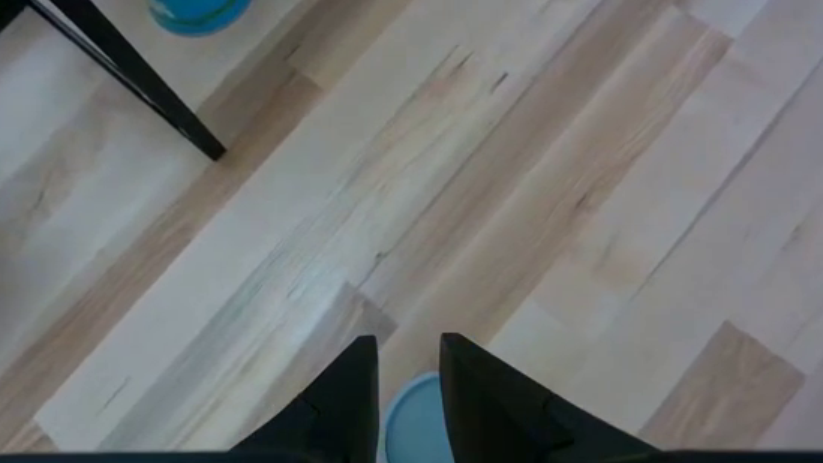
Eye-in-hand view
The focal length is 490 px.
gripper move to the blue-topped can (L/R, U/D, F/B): left: 10 cm, then up: 10 cm, then forward: 20 cm
